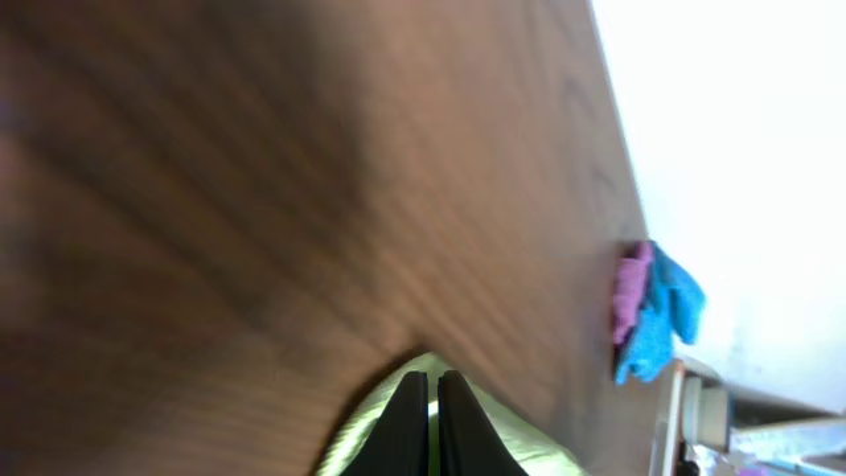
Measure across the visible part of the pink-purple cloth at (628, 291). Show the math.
Real size ~ 12.8 cm
Edge pixels: (615, 342), (641, 242)
Size in the image = sqrt((641 - 615)**2 + (342 - 242)**2) = 103 px
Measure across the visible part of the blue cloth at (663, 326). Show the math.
Real size ~ 14.9 cm
Edge pixels: (647, 381), (681, 267)
Size in the image = sqrt((681 - 647)**2 + (381 - 267)**2) = 119 px
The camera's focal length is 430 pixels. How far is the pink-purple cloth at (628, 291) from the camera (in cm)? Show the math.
Distance = focal length * real size / size in the image = 430 * 12.8 / 103 = 53.4 cm
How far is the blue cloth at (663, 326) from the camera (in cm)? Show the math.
Distance = focal length * real size / size in the image = 430 * 14.9 / 119 = 53.8 cm
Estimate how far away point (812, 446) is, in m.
1.34
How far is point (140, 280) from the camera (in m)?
0.10
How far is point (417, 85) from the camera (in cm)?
17.6
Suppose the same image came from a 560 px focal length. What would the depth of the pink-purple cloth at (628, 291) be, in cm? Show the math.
Distance = focal length * real size / size in the image = 560 * 12.8 / 103 = 69.6 cm
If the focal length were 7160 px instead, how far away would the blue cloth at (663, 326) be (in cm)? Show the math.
Distance = focal length * real size / size in the image = 7160 * 14.9 / 119 = 896.5 cm
